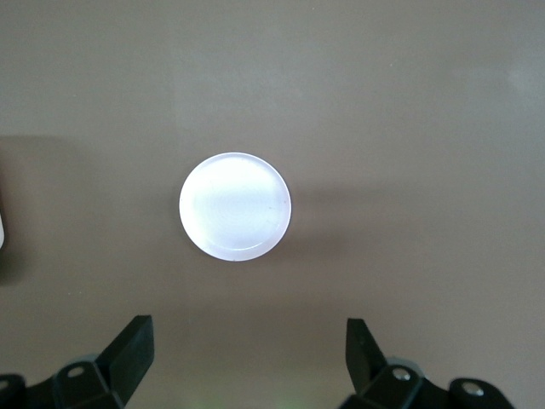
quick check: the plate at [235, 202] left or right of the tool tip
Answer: left
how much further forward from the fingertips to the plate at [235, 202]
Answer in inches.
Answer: 15.9 in
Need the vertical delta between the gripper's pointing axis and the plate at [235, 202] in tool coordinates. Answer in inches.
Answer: up 0.8 in
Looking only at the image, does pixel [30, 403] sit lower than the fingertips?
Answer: yes
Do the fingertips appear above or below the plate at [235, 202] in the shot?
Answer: below
